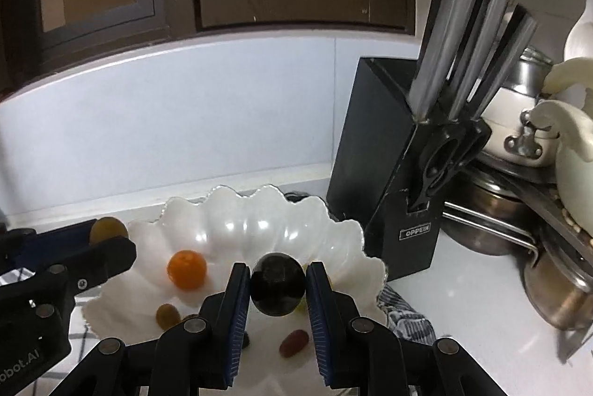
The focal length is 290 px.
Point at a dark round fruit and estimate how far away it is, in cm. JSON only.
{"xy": [277, 281], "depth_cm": 11.4}
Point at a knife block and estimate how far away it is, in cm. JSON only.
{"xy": [376, 171], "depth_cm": 26.0}
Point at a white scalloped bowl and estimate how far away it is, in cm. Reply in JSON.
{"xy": [227, 226], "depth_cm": 35.3}
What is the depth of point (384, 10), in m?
0.379
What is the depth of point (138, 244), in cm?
30.1
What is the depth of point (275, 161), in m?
0.414
